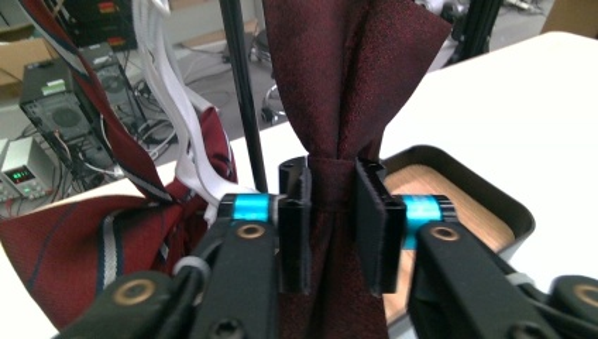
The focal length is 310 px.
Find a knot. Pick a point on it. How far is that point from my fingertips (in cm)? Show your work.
Where the fingertips would meet: at (325, 189), depth ~ 11.4 cm
Knot: at (333, 171), depth ~ 8.2 cm
Forward = object depth - fingertip depth = 8.2 - 11.4 = -3.2 cm
Right of the fingertips ~ 0.0 cm
Down from the fingertips ~ -0.7 cm
Straight-line distance = sqrt(forward**2 + right**2 + down**2) = sqrt((-3.2)**2 + 0.0**2 + (-0.7)**2) = 3.3 cm
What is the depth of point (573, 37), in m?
0.495
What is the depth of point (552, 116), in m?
0.317
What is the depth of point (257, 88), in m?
1.715
